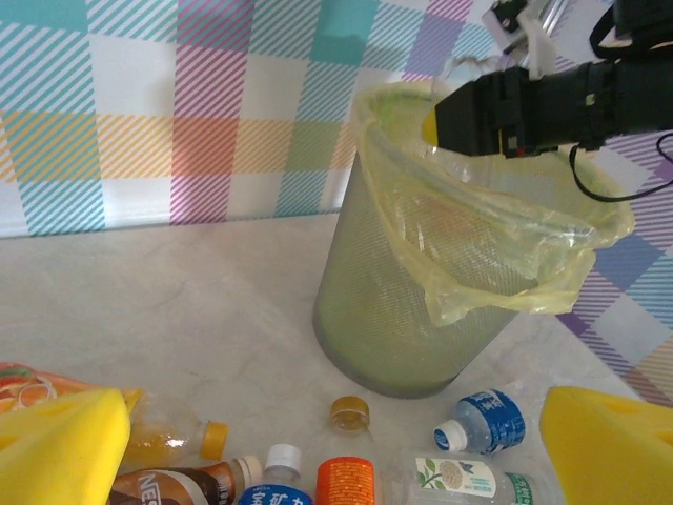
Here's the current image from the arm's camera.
Q1. Would a small move of the gripper to the camera's left take it farther from the orange cap seen at column 216, row 430?
A1. No.

Q2. Would the orange cap seen at column 216, row 430 be in the half of this photo touching the neighbouring image if the neighbour went on the right?
A2. No.

